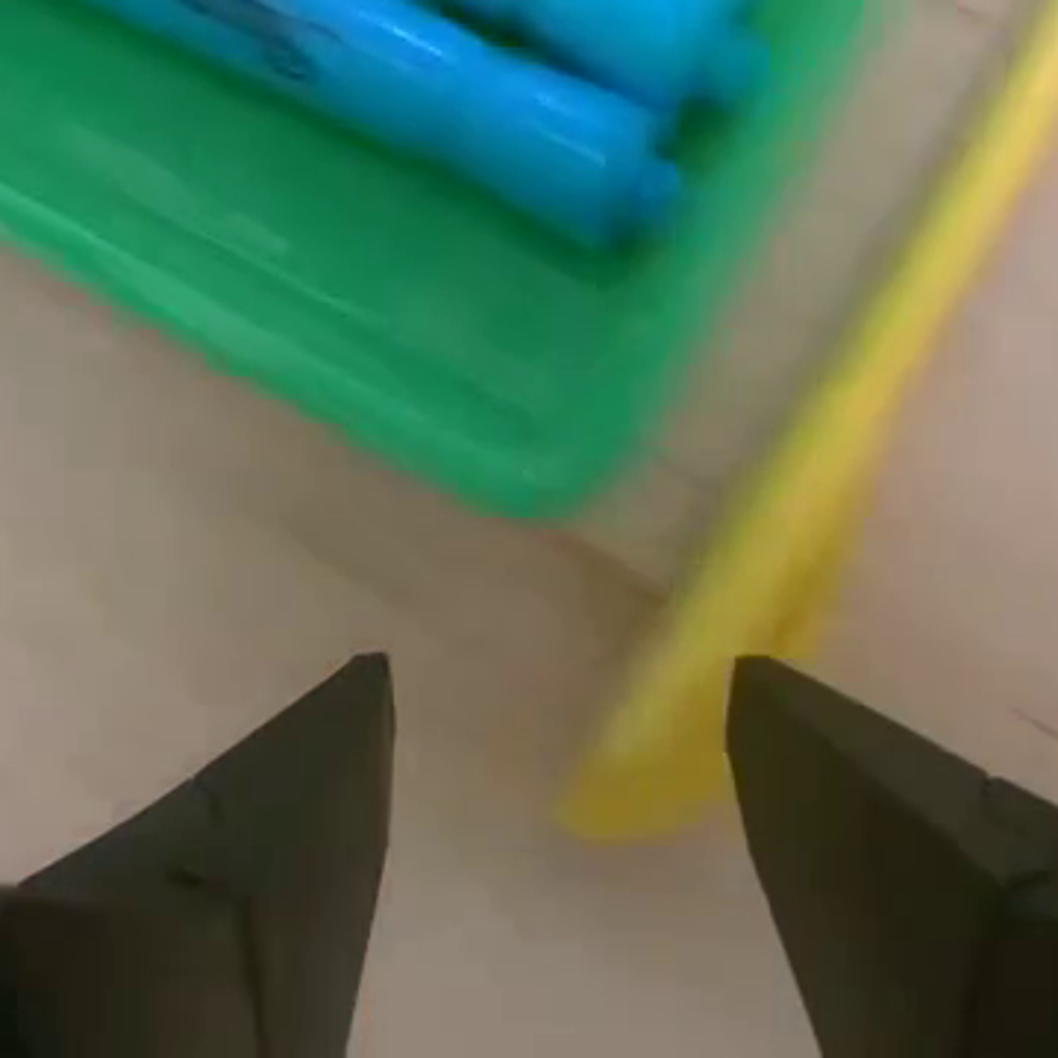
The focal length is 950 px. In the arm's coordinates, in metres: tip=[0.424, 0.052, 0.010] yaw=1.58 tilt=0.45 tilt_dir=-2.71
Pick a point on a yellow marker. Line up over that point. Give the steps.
Yellow marker: at (839, 442)
Going straight down, the gripper lands at: (586, 680)
Error right in the image ≈ 0.033 m
Error up in the image ≈ 0.032 m
Image right, in the arm's axes = (cos(yaw), sin(yaw)) = (cos(1.58), sin(1.58)) = (-0.009, 1.000)
Image up, in the arm's axes = (-sin(yaw), cos(yaw)) = (-1.000, -0.009)
Move = error right × image right + error up × image up = 0.033 × (-0.009, 1.000) + 0.032 × (-1.000, -0.009) = (-0.032, 0.033) m
Goal = tip + move = (0.424, 0.052) + (-0.032, 0.033) = (0.392, 0.085) m
Length of the move = √((-0.032)² + 0.033²) = 0.046 m
Lined up already (within 0.02 m)? 0.046 ≥ 0.02, so no
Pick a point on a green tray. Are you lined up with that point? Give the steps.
Green tray: at (342, 351)
Going straight down, the gripper lands at: (586, 680)
Error right in the image ≈ -0.034 m
Error up in the image ≈ 0.046 m
Image right, in the arm's axes = (cos(yaw), sin(yaw)) = (cos(1.58), sin(1.58)) = (-0.009, 1.000)
Image up, in the arm's axes = (-sin(yaw), cos(yaw)) = (-1.000, -0.009)
Move = error right × image right + error up × image up = -0.034 × (-0.009, 1.000) + 0.046 × (-1.000, -0.009) = (-0.046, -0.034) m
Goal = tip + move = (0.424, 0.052) + (-0.046, -0.034) = (0.378, 0.018) m
Length of the move = √((-0.046)² + (-0.034)²) = 0.057 m
Lined up (within 0.02 m)? 0.057 ≥ 0.02, so no
